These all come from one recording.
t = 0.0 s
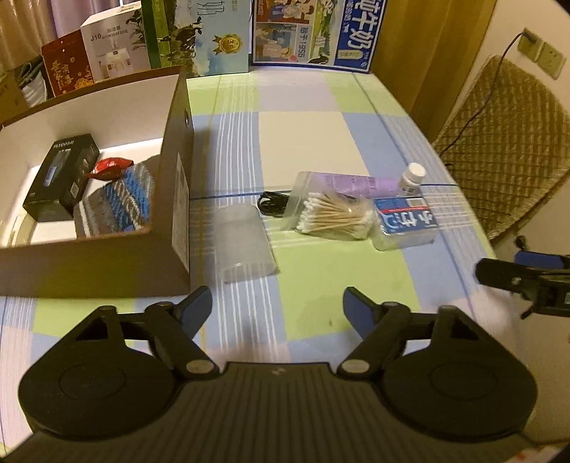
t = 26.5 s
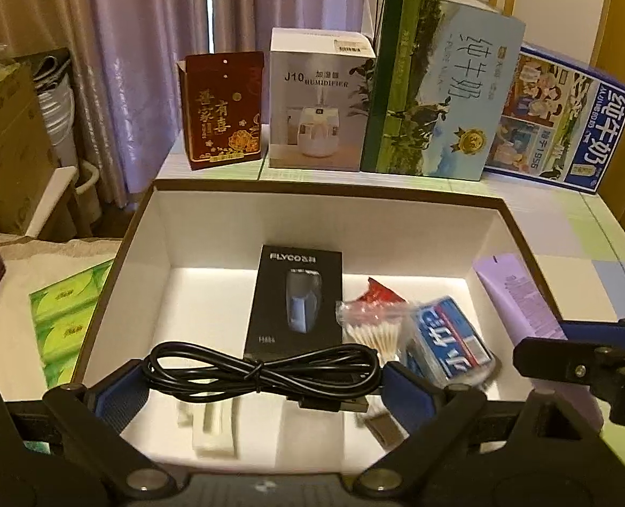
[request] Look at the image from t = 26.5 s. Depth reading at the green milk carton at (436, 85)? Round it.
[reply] 0.48m
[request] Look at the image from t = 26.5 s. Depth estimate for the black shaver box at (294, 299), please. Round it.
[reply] 0.34m
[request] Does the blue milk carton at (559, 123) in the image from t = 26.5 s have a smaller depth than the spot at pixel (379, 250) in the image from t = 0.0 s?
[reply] no
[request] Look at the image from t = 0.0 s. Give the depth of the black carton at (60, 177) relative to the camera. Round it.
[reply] 0.25m
